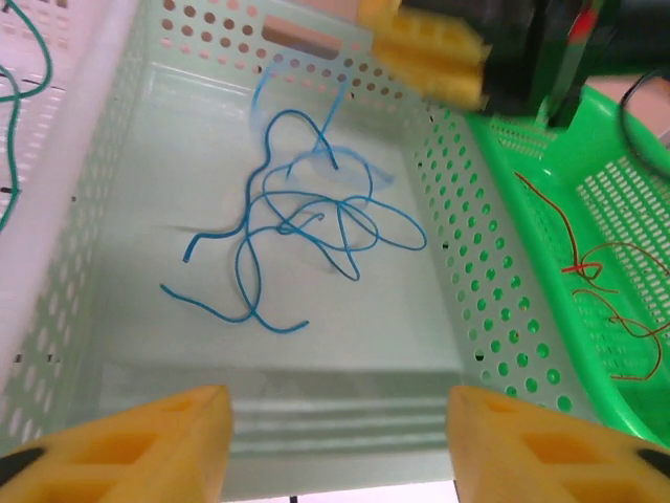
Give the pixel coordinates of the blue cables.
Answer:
(305, 230)

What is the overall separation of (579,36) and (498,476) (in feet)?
0.522

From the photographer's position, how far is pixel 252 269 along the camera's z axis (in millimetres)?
266

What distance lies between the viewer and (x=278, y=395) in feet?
0.746

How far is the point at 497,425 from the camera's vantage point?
71 mm

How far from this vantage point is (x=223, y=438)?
3.56 inches

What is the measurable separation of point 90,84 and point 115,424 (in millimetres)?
151

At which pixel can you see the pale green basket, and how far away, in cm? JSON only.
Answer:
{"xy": [461, 262], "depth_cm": 30.0}

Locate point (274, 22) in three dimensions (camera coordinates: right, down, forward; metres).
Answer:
(-0.047, -0.185, 0.329)

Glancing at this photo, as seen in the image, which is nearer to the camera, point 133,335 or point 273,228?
point 133,335

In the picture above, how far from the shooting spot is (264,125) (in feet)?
1.145

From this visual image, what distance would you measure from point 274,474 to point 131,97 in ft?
0.846

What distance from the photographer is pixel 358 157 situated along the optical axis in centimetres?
37.5

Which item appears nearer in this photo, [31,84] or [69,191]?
[69,191]

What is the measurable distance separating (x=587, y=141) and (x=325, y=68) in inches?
12.15

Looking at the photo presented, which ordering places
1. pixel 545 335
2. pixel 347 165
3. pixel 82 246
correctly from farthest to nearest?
pixel 347 165, pixel 545 335, pixel 82 246

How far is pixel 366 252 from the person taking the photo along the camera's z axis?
31.3 centimetres

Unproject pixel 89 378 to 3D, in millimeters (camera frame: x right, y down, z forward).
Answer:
(-117, 60, 196)

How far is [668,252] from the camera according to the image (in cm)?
38.5
